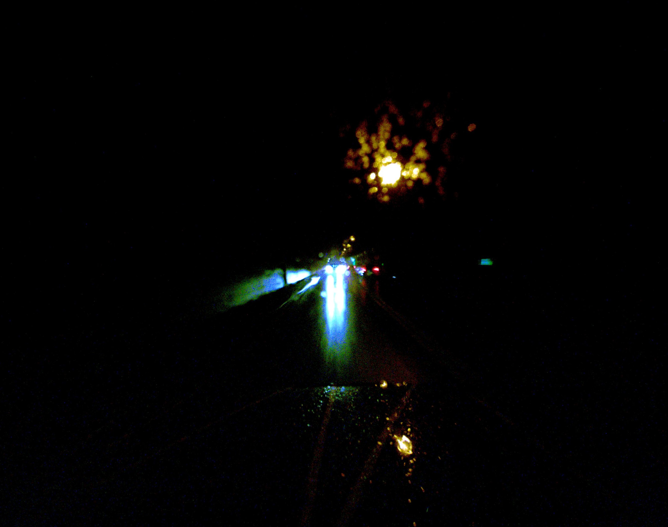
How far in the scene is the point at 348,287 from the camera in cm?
1599

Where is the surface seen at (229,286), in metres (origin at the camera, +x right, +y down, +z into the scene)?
(-3.41, 0.65, 7.56)

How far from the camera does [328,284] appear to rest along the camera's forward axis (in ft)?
61.0

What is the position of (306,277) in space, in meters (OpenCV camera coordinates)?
(-3.10, 1.16, 24.70)

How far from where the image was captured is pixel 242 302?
8333 millimetres

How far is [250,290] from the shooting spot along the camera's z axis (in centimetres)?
933

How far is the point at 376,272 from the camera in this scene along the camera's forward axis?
2265 centimetres

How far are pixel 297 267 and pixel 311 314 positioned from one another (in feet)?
42.5

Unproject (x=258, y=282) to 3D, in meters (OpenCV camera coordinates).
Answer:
(-3.38, 0.74, 10.38)

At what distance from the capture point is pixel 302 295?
42.9 feet

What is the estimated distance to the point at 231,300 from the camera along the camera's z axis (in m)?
7.52

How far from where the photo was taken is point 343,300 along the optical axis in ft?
33.8

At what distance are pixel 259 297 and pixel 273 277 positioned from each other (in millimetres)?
3030

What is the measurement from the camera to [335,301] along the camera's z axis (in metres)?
10.1
